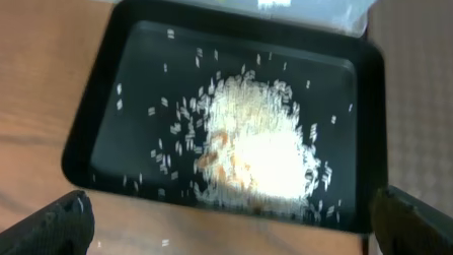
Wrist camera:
Prompt: Looking at the image, is the black tray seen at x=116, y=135 situated on the gripper's left or right? Reply in plain English.
Response: With the gripper as reference, the black tray sits to the left.

Prompt: Distance from the jaw tips to the black tray along the approach axis? Reply in plain English.
Response: Depth-wise, along the approach, the black tray lies in front of the fingers by 183 mm.

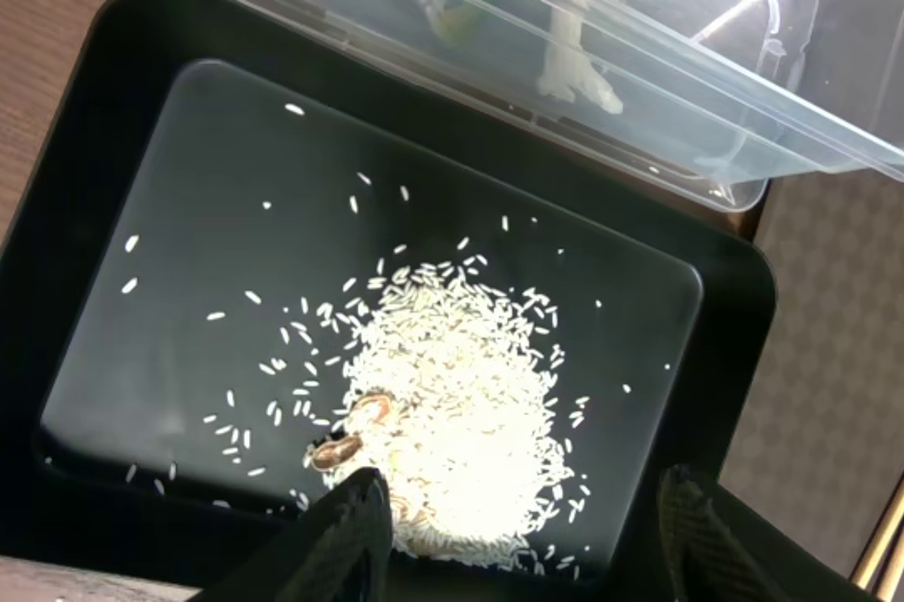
Prompt: Looking at the image, is the black tray seen at x=59, y=519 situated on the gripper's left or right? Reply in plain English.
Response: With the gripper as reference, the black tray seen at x=59, y=519 sits to the left.

Prompt: Distance from the jaw tips to the black tray seen at x=59, y=519 along the approach axis? Reply in plain English.
Response: Depth-wise, along the approach, the black tray seen at x=59, y=519 lies in front of the fingers by 61 mm.

